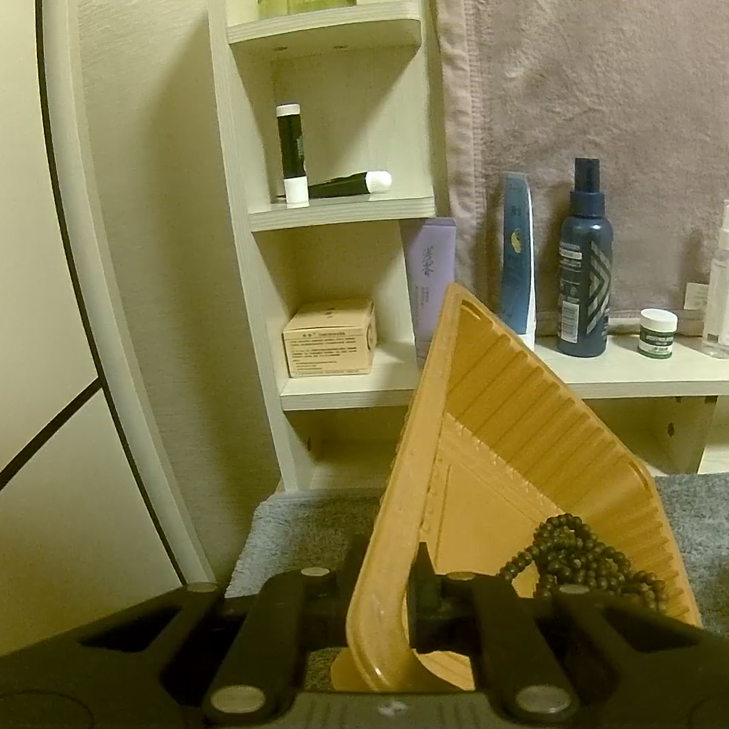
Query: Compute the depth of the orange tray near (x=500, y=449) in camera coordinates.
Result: about 13.6 inches
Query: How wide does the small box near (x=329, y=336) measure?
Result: about 2.7 inches
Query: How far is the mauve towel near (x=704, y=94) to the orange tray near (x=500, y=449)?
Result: about 13.5 inches
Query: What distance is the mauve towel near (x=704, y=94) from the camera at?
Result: about 11.9 inches
